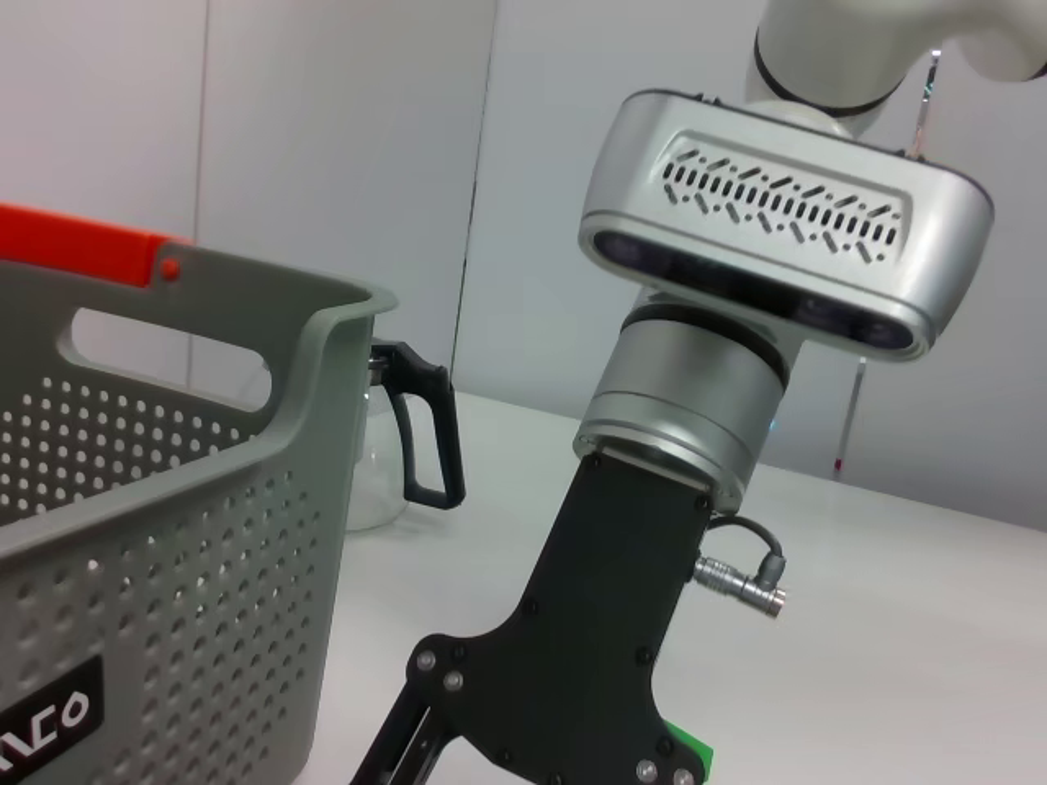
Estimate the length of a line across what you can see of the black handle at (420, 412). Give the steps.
Physical span ~ 11.3 cm
Edge pixels: (402, 343), (446, 509)
Span in the image = sqrt((446 - 402)**2 + (509 - 343)**2) = 172 px
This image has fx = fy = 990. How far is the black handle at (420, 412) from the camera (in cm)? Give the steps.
Depth = focal length * physical span / span in the image = 990 * 11.3 / 172 = 65.0 cm
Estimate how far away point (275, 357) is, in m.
0.406
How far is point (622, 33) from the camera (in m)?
0.918
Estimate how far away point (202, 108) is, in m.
0.621
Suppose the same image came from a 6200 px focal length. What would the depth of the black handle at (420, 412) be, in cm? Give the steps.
Depth = focal length * physical span / span in the image = 6200 * 11.3 / 172 = 407.3 cm
